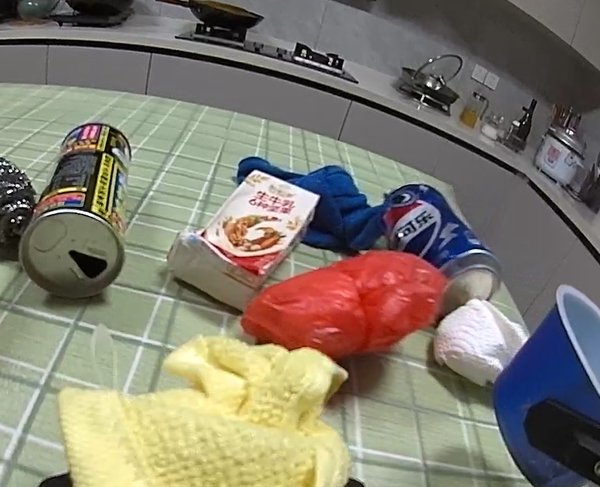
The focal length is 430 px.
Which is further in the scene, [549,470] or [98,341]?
[98,341]

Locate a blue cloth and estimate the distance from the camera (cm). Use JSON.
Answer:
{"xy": [339, 203], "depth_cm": 30.7}

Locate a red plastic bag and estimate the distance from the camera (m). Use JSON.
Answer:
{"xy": [349, 303], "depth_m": 0.186}

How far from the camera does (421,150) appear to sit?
167.5 centimetres

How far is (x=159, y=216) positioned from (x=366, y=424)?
0.616ft

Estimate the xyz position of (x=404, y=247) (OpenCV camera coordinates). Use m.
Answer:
(0.075, 0.001, 0.296)

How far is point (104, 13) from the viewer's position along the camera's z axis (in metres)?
1.523

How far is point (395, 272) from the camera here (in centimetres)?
20.4

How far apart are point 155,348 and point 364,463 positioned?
0.111m

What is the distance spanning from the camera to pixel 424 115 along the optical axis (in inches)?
63.56

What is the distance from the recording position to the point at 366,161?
0.526m

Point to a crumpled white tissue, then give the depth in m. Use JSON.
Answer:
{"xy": [477, 341], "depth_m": 0.237}

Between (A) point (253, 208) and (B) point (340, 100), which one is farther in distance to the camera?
(B) point (340, 100)

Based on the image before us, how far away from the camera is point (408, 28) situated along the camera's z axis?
188.3 centimetres

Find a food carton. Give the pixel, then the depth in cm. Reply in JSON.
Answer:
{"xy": [249, 234], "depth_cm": 23.8}

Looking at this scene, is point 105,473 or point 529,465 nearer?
point 105,473

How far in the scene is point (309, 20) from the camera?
1862 mm

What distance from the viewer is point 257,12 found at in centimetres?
182.8

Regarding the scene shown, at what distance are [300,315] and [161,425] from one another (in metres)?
0.108

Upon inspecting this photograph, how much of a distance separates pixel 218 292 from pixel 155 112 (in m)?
0.325

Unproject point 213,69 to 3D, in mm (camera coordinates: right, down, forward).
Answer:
(-283, -659, 1464)

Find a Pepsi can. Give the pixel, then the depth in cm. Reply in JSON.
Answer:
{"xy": [436, 230], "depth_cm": 28.5}

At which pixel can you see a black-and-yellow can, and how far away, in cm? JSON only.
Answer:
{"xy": [80, 216], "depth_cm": 17.2}
